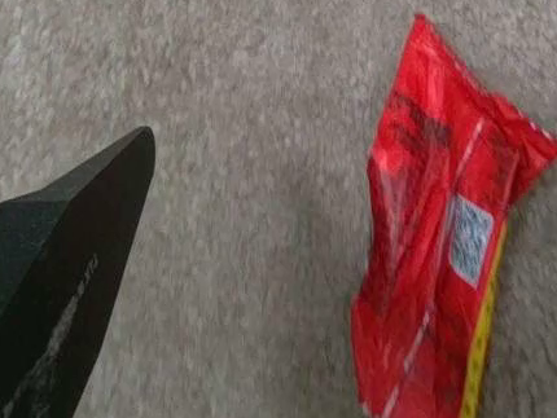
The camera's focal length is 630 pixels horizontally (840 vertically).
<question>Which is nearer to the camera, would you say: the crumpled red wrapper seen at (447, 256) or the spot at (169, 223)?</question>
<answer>crumpled red wrapper seen at (447, 256)</answer>
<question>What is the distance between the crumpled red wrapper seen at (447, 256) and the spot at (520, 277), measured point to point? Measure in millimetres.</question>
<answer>23</answer>
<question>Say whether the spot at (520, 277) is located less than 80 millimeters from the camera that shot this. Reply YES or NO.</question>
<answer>NO</answer>
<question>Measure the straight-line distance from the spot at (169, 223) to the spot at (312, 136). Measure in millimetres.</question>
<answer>41</answer>
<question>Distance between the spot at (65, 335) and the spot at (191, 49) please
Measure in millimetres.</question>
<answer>92</answer>
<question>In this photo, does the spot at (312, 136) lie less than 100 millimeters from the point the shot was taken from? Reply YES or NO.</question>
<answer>NO</answer>
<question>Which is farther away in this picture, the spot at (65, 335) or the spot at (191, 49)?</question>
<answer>spot at (191, 49)</answer>
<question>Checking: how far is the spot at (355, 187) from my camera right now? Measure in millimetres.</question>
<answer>161</answer>
